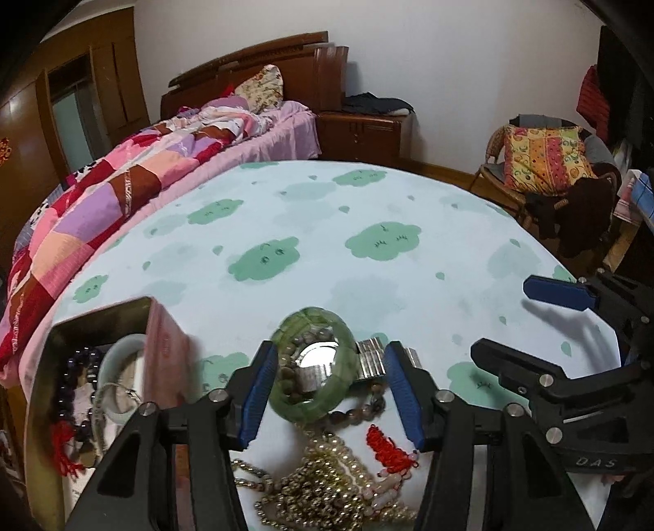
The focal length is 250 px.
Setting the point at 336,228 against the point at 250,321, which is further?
the point at 336,228

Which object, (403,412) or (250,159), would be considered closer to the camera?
(403,412)

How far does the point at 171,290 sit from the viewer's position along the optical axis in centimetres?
19.7

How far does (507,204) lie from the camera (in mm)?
854

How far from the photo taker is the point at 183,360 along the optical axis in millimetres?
141

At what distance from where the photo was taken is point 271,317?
173 millimetres

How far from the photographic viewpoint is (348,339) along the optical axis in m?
0.125

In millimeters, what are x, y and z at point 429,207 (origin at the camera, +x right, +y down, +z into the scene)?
(108, -63, 247)

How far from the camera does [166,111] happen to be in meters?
1.852

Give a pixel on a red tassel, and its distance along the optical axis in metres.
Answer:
(389, 446), 0.101 metres

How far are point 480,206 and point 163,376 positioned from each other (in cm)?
32.6

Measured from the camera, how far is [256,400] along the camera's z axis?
78 millimetres

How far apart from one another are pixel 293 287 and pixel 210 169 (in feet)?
2.946

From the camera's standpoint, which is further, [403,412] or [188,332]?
[188,332]

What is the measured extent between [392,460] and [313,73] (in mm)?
1777

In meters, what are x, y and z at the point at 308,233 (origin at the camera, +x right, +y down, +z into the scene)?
(-0.017, -0.030, 0.233)

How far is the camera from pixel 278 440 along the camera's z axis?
112 mm

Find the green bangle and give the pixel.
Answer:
[313, 368]

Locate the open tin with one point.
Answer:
[102, 323]

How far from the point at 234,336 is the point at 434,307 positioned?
14.3cm
